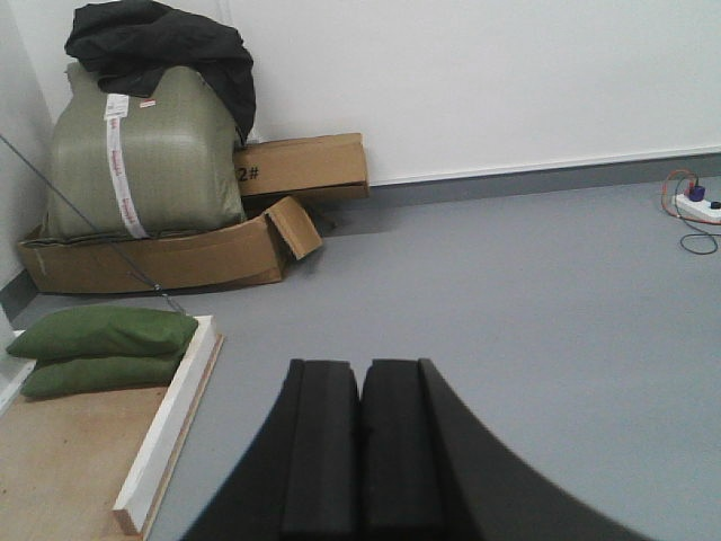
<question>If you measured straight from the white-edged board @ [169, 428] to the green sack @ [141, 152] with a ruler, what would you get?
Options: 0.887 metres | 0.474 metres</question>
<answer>0.887 metres</answer>
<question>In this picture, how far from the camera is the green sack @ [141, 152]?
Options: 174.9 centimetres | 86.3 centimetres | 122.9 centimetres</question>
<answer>174.9 centimetres</answer>
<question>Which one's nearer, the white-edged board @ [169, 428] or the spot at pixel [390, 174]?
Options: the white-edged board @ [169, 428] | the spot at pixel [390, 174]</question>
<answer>the white-edged board @ [169, 428]</answer>
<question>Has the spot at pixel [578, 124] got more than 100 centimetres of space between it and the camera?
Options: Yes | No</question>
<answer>Yes</answer>
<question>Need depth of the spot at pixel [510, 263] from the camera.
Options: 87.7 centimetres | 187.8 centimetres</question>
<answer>187.8 centimetres</answer>
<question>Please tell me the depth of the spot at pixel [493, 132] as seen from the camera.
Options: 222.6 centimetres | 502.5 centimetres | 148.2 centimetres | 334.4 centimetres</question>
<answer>222.6 centimetres</answer>
